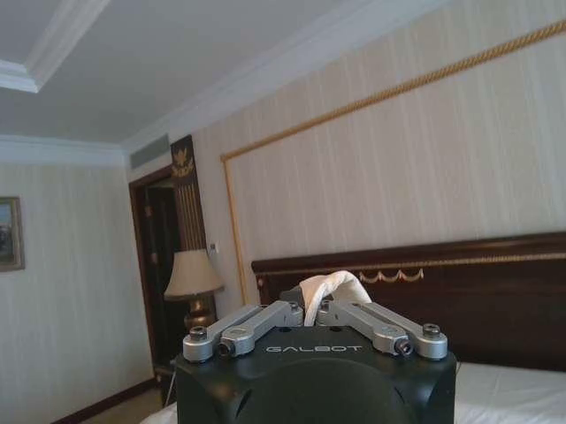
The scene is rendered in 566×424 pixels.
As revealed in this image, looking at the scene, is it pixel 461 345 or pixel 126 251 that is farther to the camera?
pixel 126 251

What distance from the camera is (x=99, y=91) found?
237.4cm

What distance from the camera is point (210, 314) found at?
2.572m

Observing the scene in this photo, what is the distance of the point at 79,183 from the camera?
3.291 metres

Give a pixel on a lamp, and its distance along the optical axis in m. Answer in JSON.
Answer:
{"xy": [194, 275], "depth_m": 2.447}

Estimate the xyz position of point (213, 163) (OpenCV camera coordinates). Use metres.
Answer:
(-0.553, -0.410, 2.709)

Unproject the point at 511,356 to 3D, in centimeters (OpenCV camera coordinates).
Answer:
(95.7, 59.1, 146.3)

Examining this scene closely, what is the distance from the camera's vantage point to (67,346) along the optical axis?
9.909 ft

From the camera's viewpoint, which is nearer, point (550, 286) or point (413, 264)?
point (550, 286)

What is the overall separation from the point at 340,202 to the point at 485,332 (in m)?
0.943

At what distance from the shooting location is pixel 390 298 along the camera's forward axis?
1.787 meters

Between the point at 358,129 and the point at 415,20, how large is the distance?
0.576m

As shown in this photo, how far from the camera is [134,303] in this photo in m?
3.515

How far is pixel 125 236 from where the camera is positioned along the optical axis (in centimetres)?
354.2

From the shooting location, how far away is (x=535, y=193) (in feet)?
4.678

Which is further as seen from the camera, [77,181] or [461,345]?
[77,181]

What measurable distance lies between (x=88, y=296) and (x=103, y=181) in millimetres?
1117

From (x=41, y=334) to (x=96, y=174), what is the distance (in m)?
1.510
